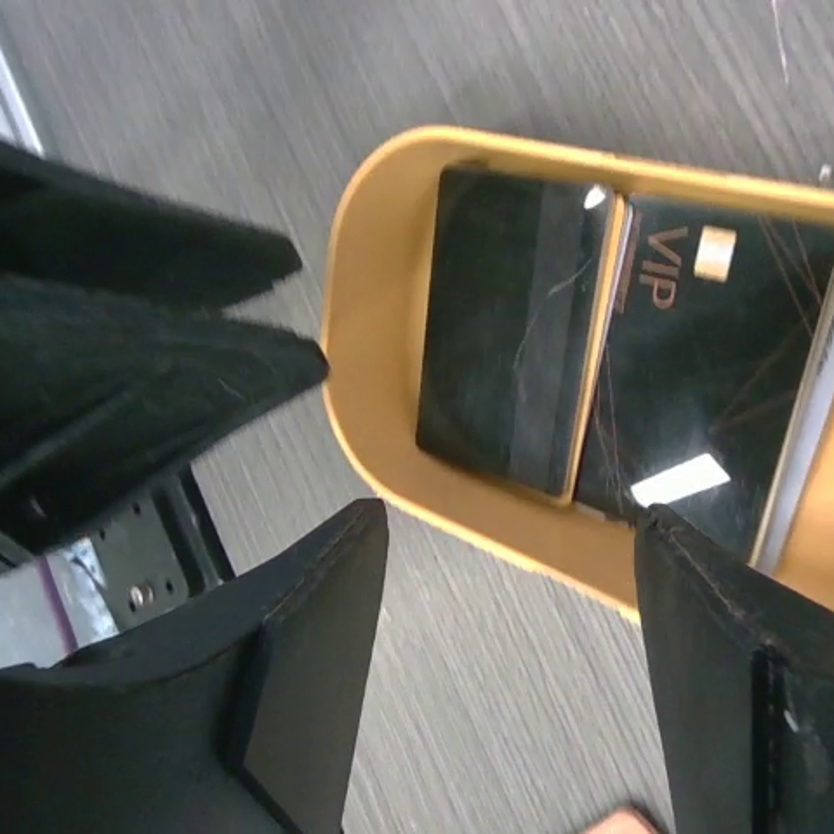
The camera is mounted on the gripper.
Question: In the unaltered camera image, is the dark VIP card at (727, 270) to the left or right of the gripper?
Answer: right

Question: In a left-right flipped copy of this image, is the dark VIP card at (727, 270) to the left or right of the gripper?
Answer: left

